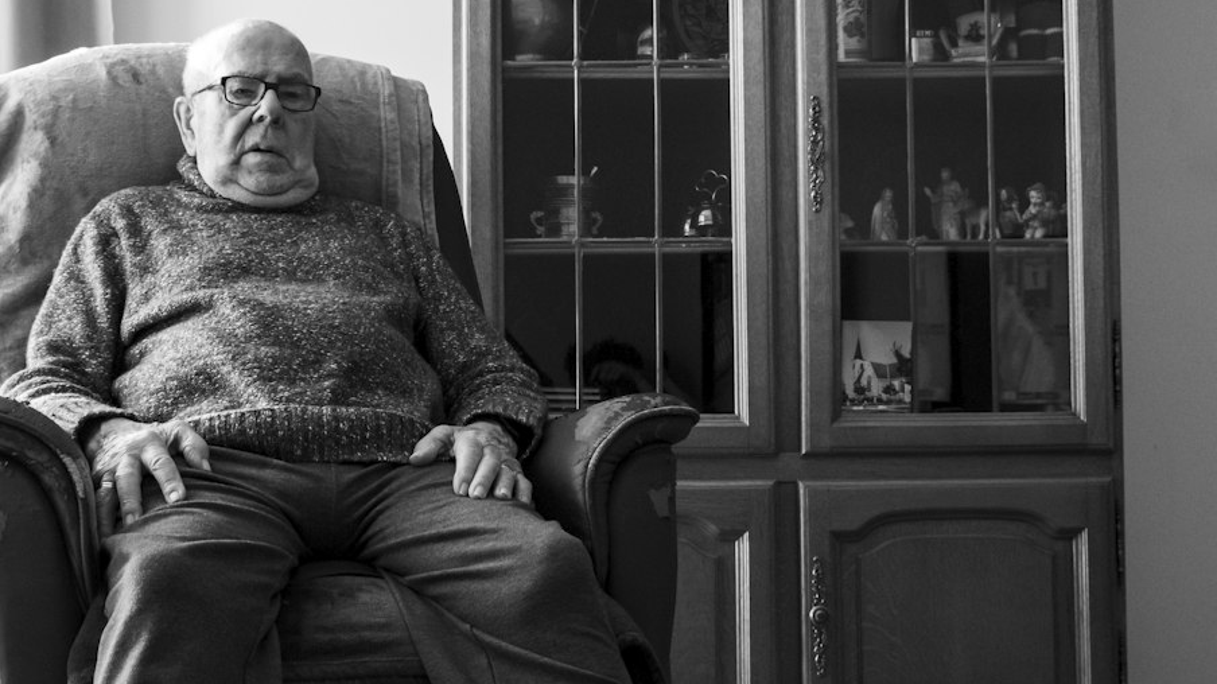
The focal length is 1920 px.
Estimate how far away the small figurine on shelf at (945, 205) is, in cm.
317.6
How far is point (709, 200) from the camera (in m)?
3.154
